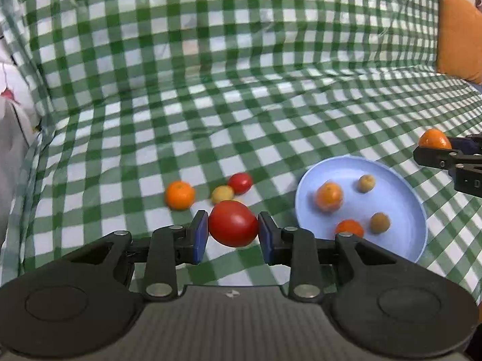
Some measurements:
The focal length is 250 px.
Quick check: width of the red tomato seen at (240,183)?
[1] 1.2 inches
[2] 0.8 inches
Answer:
1
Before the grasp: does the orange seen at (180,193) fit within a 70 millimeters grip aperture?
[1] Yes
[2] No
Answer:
1
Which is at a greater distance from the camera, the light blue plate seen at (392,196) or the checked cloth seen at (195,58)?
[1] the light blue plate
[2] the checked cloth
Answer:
2
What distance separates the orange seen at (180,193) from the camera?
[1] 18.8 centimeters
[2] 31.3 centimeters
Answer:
2
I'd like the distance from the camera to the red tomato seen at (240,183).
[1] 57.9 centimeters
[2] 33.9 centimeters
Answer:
2
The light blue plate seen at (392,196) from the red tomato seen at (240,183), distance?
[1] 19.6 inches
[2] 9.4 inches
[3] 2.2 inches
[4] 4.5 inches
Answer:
2
